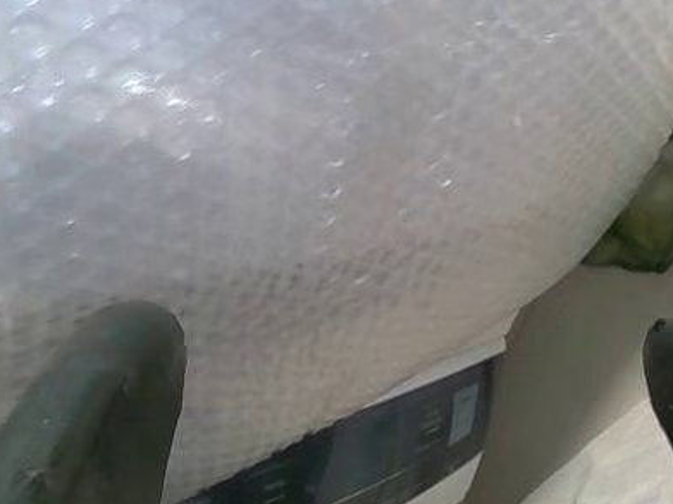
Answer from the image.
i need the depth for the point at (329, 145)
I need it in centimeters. 18.1cm
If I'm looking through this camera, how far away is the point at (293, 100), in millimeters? 166mm
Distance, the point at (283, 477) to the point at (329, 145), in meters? 0.210m
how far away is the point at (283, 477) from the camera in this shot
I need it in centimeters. 33.8cm
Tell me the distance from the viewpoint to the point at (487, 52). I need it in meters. 0.192m
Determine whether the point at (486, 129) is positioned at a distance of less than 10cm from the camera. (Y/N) N
